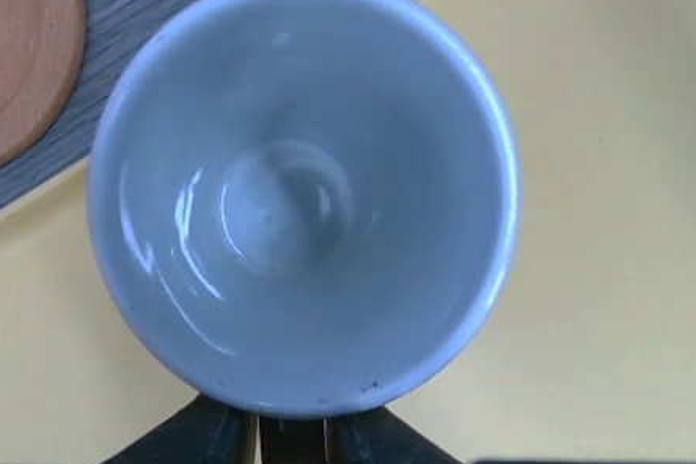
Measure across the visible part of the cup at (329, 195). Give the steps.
Actual span ≈ 6.7 cm
Endpoints: (88, 195), (517, 195)
Span in pixels = 517 - 88 = 429 px
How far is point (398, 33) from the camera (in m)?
0.10
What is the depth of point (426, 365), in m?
0.10
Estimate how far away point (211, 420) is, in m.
0.10
